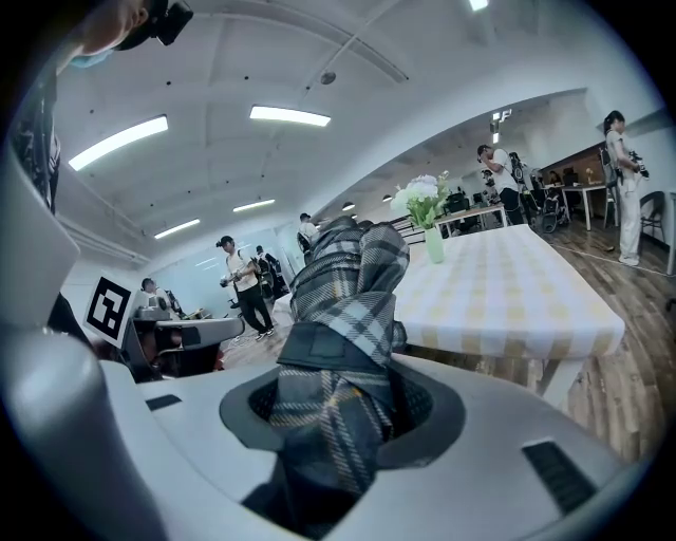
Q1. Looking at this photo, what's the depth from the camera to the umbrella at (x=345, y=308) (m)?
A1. It's about 0.09 meters away.

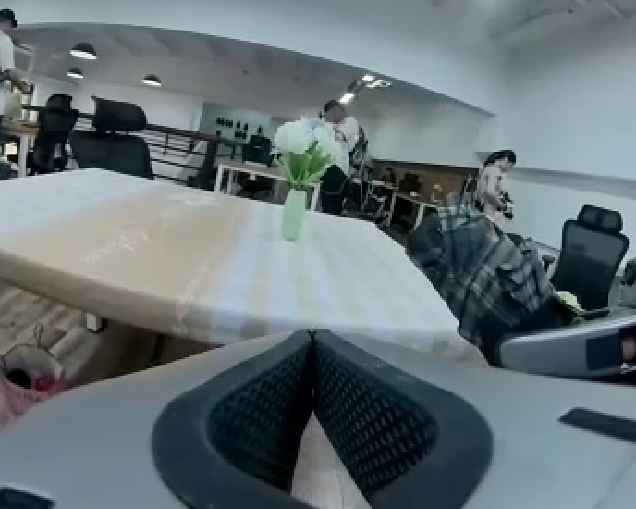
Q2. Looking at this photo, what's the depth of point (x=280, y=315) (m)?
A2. It's about 0.42 meters away.

